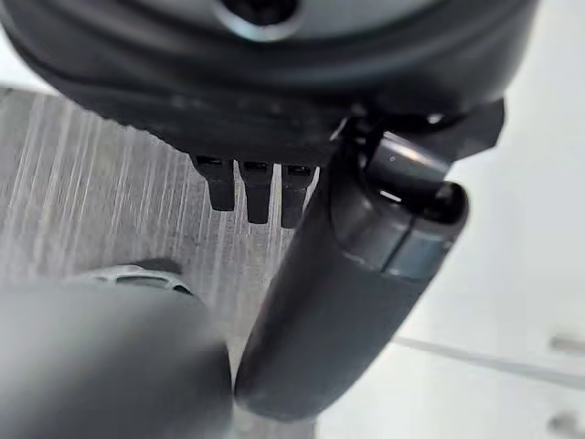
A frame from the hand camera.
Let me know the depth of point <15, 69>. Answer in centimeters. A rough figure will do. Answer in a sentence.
Seen from the camera, point <15, 69> lies at a depth of 52 cm.
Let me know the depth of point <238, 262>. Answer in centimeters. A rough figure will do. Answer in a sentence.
Seen from the camera, point <238, 262> lies at a depth of 63 cm.
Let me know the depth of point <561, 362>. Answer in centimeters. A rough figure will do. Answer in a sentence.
Seen from the camera, point <561, 362> lies at a depth of 26 cm.
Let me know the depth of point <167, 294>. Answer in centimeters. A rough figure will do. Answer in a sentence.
Seen from the camera, point <167, 294> lies at a depth of 12 cm.
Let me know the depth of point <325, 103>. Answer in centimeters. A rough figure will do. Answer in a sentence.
Seen from the camera, point <325, 103> lies at a depth of 5 cm.
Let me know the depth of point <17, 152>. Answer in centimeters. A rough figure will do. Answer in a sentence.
Seen from the camera, point <17, 152> lies at a depth of 54 cm.
